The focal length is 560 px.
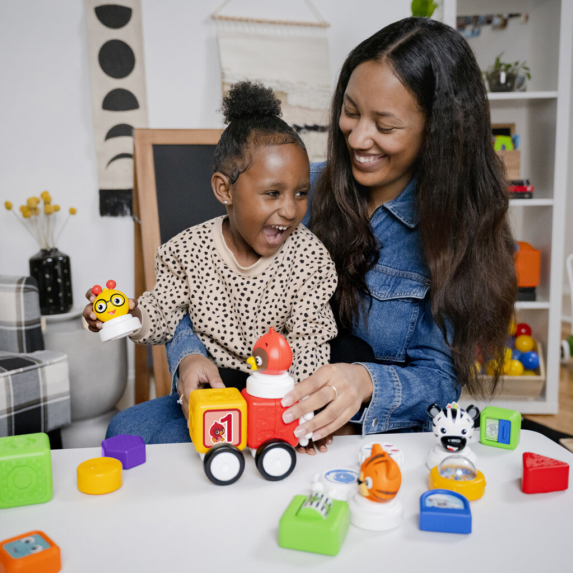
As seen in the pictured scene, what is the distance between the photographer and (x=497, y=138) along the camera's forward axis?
2631 mm

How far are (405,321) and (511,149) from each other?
1785 mm

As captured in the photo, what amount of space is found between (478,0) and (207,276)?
262 centimetres

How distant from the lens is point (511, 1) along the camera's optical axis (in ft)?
9.64

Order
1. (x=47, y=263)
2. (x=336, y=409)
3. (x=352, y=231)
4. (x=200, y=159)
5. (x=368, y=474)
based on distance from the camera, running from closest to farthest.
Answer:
(x=368, y=474) → (x=336, y=409) → (x=352, y=231) → (x=200, y=159) → (x=47, y=263)

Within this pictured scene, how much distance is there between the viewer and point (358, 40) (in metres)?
2.69

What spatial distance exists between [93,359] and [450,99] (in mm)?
1699

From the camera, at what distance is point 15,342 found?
1892 mm

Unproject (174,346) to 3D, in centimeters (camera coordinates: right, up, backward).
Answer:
(-22, -12, -111)

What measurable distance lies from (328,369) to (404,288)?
1.34 feet

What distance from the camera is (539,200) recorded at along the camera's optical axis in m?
2.47

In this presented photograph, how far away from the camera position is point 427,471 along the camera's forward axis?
0.79 metres

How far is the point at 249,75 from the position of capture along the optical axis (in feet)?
8.41

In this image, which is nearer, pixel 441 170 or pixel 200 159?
pixel 441 170

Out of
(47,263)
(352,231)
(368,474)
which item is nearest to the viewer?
(368,474)

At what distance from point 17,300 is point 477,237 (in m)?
1.49

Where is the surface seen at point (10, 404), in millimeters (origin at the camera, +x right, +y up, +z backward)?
(-824, -354, -1660)

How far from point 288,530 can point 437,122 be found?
2.71 feet

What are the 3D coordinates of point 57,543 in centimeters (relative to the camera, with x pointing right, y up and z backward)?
(-26, -29, -62)

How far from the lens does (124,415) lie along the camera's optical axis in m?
1.20

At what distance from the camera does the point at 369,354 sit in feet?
3.82

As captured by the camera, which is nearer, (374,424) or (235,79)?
(374,424)

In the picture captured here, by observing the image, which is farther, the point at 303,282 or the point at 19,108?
the point at 19,108
